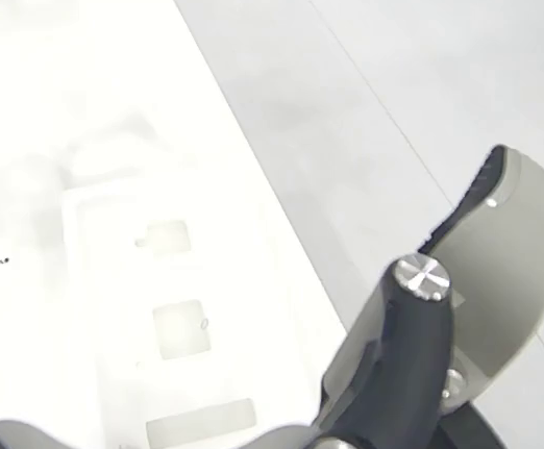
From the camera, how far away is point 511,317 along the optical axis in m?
0.090

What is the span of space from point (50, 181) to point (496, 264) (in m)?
0.528

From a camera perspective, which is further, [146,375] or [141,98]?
[141,98]

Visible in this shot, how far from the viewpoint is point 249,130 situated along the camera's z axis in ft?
4.295

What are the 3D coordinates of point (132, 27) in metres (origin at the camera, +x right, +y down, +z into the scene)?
(-0.189, -0.264, 0.625)

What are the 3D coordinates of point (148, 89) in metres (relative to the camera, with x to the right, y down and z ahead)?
(-0.157, -0.168, 0.599)

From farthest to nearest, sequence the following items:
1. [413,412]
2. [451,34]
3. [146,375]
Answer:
[451,34] > [146,375] > [413,412]

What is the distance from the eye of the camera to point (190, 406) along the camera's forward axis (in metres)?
0.477

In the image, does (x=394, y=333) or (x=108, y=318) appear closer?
(x=394, y=333)

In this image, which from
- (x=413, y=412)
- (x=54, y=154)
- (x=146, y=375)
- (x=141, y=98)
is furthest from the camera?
(x=141, y=98)

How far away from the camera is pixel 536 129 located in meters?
1.529

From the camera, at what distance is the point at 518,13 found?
1684 mm

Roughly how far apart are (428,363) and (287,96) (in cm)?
134.2

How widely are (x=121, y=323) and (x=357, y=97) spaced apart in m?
1.116

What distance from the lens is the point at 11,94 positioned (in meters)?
0.550

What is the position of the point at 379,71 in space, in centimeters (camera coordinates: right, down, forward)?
(30.8, -44.3, 147.3)

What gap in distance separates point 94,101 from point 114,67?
59 millimetres

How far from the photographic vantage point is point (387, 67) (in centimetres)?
148.4

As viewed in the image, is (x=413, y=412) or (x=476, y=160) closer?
(x=413, y=412)

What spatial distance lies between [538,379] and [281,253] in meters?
0.955

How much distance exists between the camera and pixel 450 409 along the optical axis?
93 mm

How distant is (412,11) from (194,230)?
1.360m

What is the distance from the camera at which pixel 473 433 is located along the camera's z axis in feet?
0.314
